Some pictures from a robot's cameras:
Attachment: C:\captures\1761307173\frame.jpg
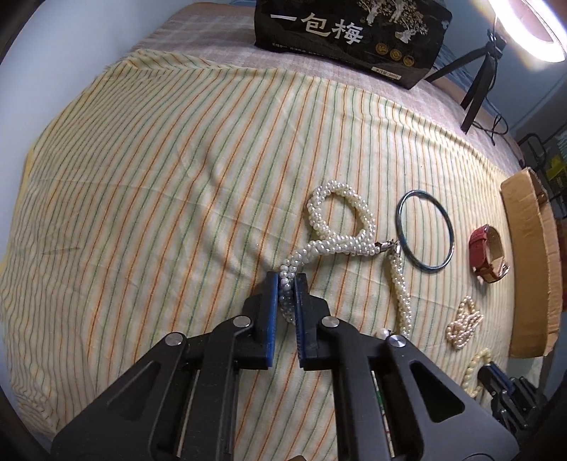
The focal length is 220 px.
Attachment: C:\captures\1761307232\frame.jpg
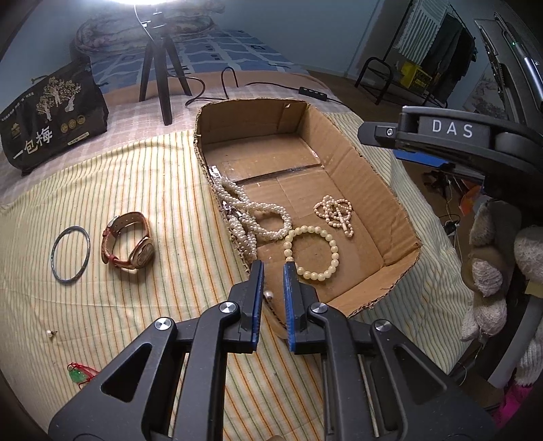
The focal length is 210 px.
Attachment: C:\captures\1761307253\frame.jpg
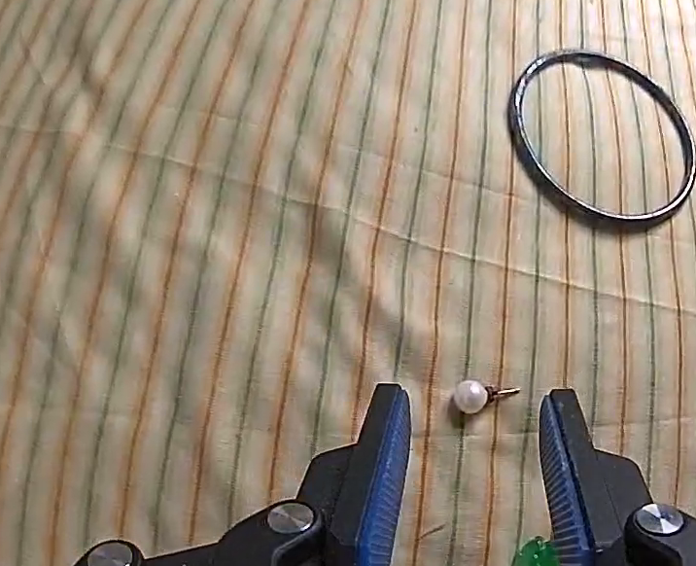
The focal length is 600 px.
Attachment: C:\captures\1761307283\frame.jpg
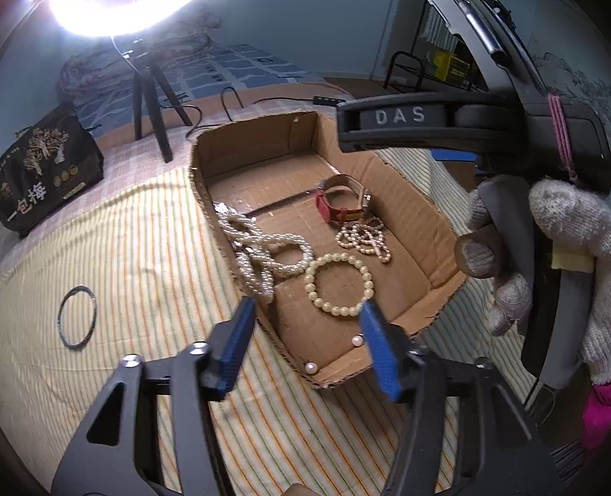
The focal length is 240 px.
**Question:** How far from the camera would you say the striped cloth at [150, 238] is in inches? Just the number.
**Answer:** 8.6

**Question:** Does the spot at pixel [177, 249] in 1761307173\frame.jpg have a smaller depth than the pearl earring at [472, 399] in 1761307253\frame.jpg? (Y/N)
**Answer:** Y

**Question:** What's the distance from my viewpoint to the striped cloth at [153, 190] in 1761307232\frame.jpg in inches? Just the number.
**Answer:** 8.6

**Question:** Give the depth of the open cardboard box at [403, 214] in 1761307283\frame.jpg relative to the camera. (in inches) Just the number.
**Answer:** 9.0

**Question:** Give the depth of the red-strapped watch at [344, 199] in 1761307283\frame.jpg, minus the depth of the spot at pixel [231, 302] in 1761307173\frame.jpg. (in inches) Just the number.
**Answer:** 6.1

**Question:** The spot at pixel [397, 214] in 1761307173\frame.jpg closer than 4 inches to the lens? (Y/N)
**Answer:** N

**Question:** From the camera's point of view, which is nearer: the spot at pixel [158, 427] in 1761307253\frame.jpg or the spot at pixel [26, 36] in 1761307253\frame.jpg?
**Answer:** spot at pixel [158, 427] in 1761307253\frame.jpg

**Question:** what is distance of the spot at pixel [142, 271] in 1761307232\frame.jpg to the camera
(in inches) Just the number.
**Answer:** 6.7

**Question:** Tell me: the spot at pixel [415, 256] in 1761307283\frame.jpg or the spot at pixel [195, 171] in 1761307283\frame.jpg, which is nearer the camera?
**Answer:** spot at pixel [195, 171] in 1761307283\frame.jpg

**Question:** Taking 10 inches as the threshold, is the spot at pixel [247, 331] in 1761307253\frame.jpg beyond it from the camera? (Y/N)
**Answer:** N

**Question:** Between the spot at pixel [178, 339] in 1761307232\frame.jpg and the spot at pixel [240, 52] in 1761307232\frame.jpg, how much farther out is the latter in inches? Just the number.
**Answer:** 23.2

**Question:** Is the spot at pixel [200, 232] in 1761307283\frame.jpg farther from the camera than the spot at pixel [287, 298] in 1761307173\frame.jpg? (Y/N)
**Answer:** Y

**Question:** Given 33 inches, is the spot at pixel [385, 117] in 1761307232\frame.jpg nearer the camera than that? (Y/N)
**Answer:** N

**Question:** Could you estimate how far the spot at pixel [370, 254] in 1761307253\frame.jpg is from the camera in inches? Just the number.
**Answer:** 6.4

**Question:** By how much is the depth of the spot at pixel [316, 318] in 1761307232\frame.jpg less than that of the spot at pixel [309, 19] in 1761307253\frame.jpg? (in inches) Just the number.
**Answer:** 4.4

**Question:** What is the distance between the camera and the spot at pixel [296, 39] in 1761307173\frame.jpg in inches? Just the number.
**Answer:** 7.6

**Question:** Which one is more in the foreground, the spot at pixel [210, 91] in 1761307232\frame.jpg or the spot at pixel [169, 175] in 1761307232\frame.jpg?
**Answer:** spot at pixel [169, 175] in 1761307232\frame.jpg

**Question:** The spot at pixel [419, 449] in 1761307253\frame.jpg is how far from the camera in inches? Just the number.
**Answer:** 5.8

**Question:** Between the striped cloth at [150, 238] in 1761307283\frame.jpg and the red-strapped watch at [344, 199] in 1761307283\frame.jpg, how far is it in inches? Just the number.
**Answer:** 8.8

